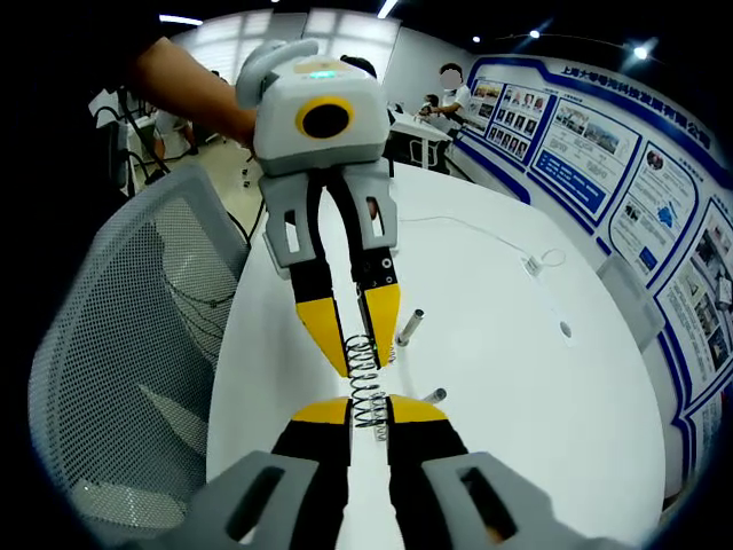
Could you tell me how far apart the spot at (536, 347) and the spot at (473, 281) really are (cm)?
17 centimeters
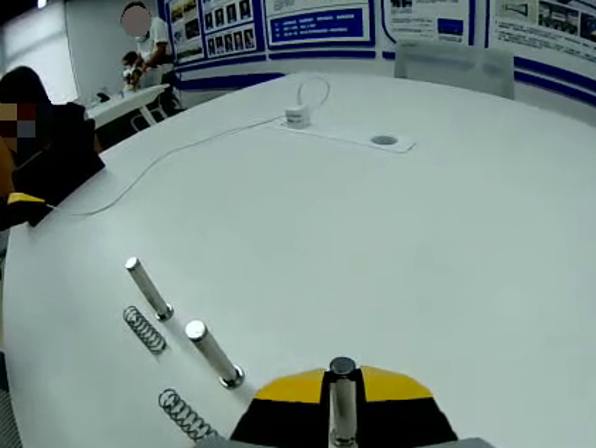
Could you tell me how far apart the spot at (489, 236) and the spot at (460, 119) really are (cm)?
38 centimeters
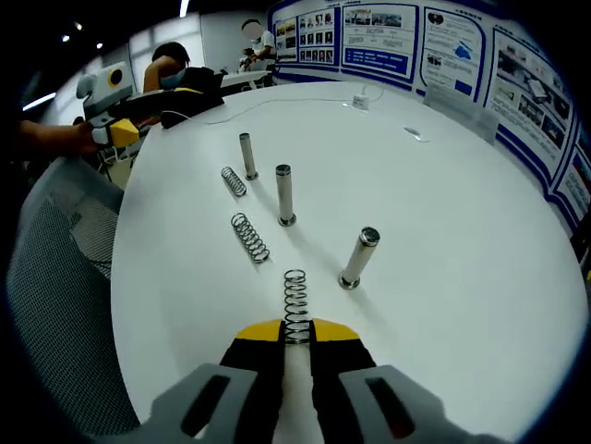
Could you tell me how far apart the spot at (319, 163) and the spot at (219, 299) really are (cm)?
20 centimeters
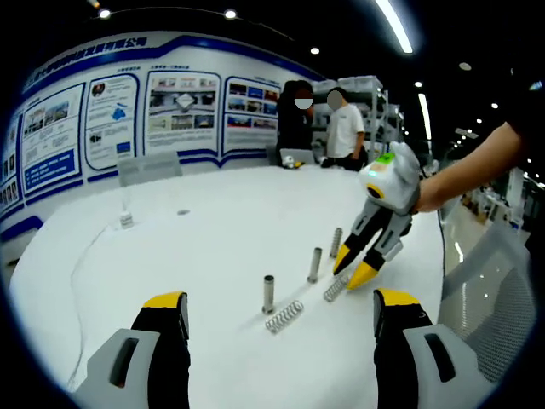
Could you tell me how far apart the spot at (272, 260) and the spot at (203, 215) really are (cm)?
26 centimeters
